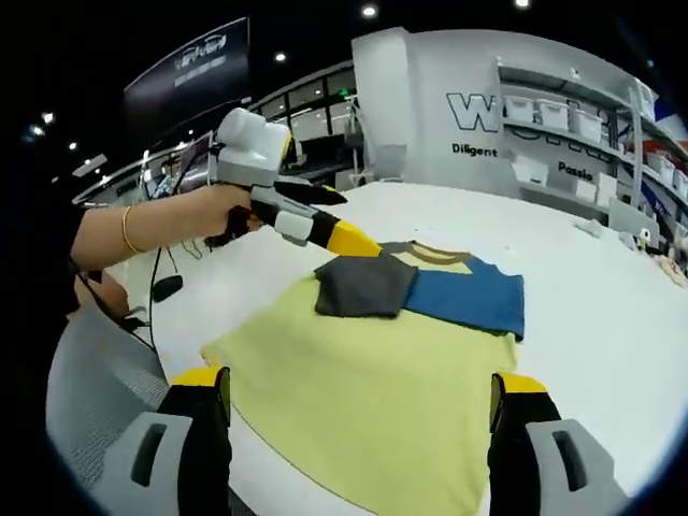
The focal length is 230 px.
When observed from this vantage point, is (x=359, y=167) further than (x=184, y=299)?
Yes

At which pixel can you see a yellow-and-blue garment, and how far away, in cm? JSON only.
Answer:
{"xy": [388, 366], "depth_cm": 23.2}

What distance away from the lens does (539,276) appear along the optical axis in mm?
332

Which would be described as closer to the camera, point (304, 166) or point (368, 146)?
point (368, 146)

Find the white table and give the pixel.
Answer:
(602, 323)

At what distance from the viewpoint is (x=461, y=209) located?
68.7cm

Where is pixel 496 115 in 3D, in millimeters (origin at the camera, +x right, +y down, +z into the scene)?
(1504, -1657, 1680)

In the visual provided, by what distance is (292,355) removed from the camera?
25.5 centimetres

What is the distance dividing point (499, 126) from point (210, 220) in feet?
6.880

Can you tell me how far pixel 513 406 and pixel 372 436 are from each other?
0.490ft

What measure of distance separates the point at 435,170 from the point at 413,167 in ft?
0.927

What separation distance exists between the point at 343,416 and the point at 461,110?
9.215 ft

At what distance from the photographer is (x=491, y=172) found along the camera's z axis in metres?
2.045

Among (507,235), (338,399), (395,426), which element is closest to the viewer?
(395,426)

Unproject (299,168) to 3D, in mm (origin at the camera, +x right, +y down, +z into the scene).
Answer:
(-722, -1273, 2601)

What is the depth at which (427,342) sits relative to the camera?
0.254 m

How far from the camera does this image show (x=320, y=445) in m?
0.158

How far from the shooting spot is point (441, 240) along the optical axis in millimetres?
492

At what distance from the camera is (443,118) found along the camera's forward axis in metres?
2.039
